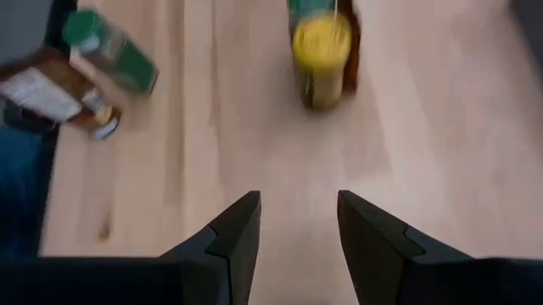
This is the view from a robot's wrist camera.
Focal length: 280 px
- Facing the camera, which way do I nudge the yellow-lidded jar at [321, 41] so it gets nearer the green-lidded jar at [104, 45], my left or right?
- Right.
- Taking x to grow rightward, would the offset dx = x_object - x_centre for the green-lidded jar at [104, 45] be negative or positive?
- Negative.
